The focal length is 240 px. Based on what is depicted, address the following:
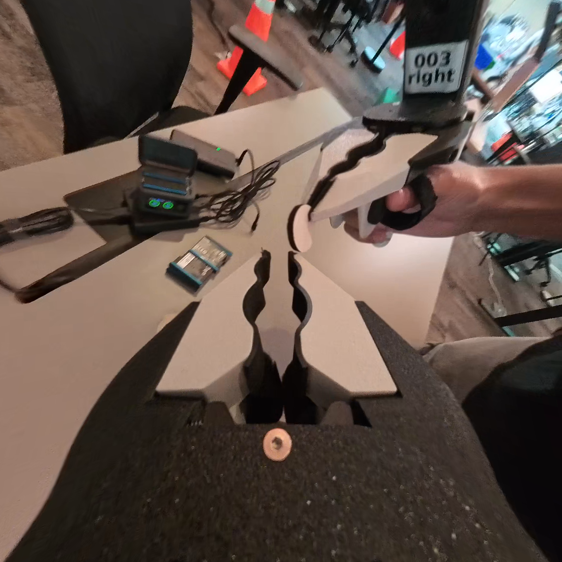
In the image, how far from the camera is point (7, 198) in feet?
1.034

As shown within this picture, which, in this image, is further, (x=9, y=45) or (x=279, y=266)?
(x=9, y=45)

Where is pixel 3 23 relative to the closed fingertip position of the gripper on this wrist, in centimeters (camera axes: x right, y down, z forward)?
(-128.8, -118.0, 94.1)

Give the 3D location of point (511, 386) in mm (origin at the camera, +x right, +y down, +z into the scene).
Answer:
(286, 131, 293)

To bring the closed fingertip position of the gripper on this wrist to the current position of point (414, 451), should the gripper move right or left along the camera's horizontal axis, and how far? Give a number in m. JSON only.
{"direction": "right", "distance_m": 0.028}

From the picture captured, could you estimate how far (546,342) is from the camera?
1.091 feet

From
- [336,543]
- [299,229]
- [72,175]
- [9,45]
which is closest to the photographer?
[336,543]

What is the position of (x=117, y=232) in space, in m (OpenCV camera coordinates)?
(-0.252, -0.075, 0.363)

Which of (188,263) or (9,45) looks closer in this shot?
(188,263)

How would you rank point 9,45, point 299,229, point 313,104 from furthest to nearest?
1. point 9,45
2. point 313,104
3. point 299,229

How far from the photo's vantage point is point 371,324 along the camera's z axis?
0.086m

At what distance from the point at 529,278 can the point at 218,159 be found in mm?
4325

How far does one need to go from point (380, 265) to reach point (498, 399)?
38.8 centimetres

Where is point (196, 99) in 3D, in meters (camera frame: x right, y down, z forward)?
(-0.533, -1.149, 1.493)

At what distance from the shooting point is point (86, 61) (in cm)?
41.9

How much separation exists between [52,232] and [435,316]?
2.163 m

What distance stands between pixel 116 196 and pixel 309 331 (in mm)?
437

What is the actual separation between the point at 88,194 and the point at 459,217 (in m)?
0.492

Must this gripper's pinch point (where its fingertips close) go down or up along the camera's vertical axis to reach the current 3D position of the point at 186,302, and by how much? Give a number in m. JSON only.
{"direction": "down", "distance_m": 0.049}

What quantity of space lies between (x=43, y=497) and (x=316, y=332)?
356 mm

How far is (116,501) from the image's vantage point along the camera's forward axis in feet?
0.138

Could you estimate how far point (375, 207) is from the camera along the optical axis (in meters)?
0.160

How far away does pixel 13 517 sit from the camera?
0.224 metres

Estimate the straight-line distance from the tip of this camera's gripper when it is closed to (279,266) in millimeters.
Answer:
329

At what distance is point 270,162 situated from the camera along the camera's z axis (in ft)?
1.918

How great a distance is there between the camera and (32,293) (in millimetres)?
292

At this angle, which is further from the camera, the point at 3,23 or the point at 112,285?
the point at 3,23
